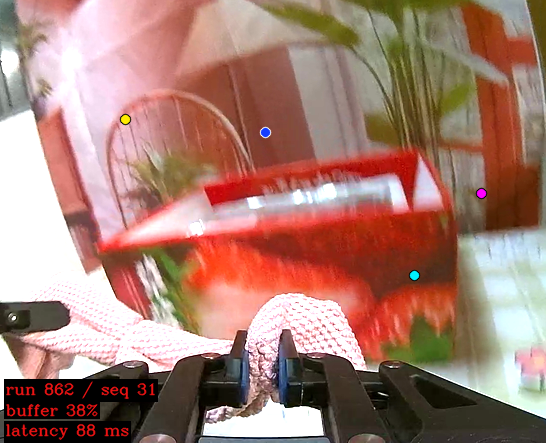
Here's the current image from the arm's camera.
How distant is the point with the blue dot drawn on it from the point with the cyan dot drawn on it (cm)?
Somewhere around 44.3 centimetres.
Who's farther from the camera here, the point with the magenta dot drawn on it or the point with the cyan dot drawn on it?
That's the point with the magenta dot drawn on it.
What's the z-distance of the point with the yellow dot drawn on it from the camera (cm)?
Approximately 73.1 centimetres.
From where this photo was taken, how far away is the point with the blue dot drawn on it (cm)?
Approximately 60.9 centimetres.
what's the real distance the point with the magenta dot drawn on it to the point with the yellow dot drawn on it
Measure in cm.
~72.8 centimetres
